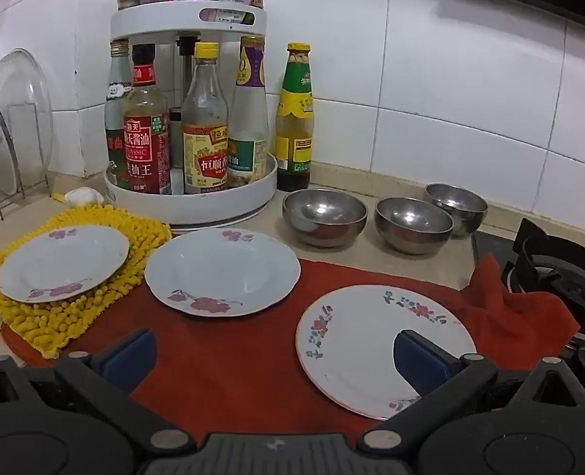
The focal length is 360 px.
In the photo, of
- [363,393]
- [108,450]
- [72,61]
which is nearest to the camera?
[108,450]

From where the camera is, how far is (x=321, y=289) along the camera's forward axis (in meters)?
0.398

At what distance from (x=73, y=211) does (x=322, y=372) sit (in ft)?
1.486

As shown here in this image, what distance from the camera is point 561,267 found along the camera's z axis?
0.449m

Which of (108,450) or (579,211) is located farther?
(579,211)

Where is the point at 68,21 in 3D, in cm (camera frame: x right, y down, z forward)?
(-36.7, -36.7, 44.1)

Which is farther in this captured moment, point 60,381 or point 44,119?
point 44,119

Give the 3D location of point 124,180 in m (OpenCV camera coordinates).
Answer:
(-0.255, -0.088, 0.508)

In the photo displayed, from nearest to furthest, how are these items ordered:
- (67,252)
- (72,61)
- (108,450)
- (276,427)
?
(108,450), (276,427), (67,252), (72,61)

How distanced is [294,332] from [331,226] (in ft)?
0.503

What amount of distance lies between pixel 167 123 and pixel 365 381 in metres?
0.402

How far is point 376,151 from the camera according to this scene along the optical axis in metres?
0.649

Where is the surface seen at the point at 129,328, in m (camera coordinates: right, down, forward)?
(-0.157, 0.087, 0.318)

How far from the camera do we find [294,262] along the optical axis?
1.377ft

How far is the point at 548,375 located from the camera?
7.0cm

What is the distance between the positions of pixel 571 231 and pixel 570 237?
0.46 inches

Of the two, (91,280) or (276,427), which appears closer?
(276,427)

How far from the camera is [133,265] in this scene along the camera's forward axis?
395mm

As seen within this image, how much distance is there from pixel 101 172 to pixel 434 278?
586mm

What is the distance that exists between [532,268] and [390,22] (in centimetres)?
45.5

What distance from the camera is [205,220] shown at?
0.499 m

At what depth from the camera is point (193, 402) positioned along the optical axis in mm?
255

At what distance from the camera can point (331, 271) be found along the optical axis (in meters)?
0.431
